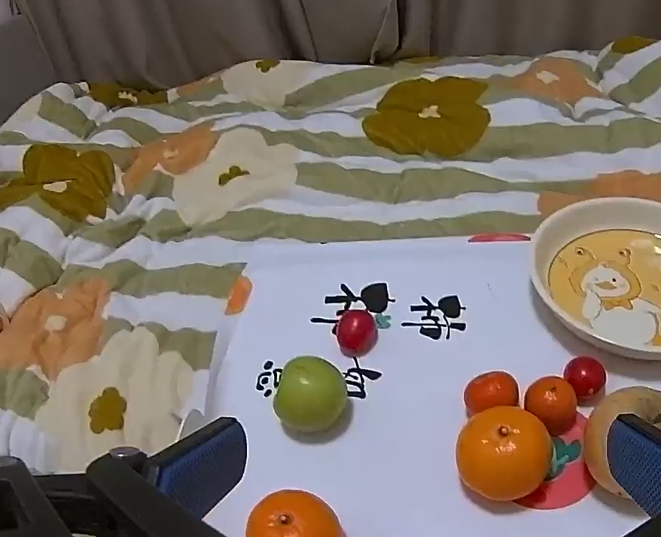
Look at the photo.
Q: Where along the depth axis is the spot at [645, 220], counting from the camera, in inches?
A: 18.9
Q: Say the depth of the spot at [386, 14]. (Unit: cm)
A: 123.7
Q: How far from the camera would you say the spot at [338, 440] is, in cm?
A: 38.9
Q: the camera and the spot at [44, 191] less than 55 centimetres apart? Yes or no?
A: No
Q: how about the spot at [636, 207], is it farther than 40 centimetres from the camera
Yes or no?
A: Yes
